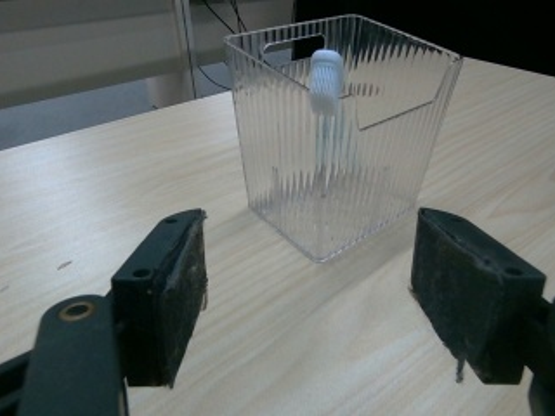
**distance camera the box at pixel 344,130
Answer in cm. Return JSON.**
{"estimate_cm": 17.6}

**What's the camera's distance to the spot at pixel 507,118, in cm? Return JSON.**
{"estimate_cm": 39.4}

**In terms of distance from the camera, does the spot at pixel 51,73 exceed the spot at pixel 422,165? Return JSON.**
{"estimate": true}

